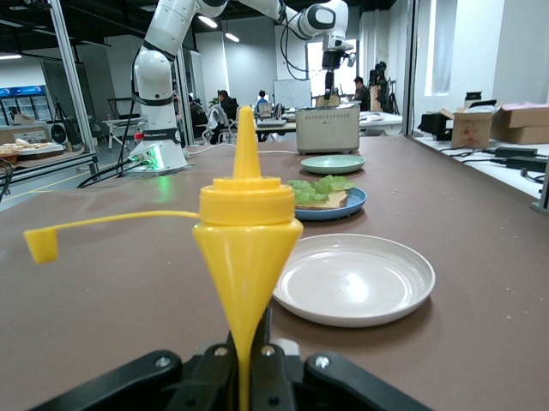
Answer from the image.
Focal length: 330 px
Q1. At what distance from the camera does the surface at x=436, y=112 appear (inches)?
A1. 60.4

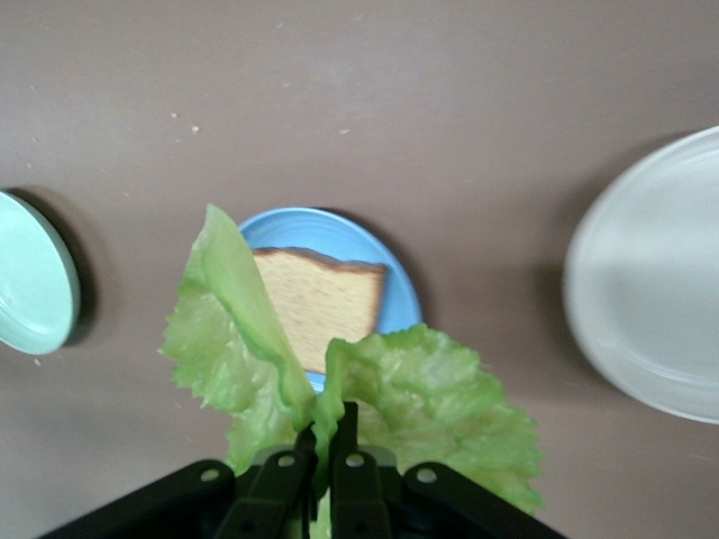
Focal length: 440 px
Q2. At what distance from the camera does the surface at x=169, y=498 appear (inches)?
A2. 4.0

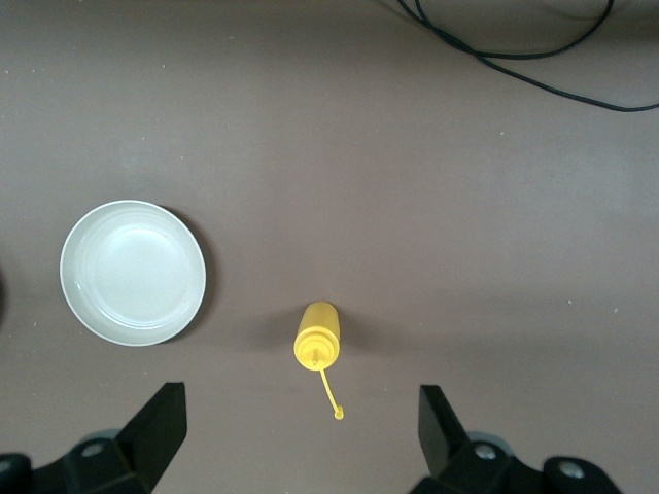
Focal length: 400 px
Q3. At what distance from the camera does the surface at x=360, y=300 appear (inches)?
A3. 21.6

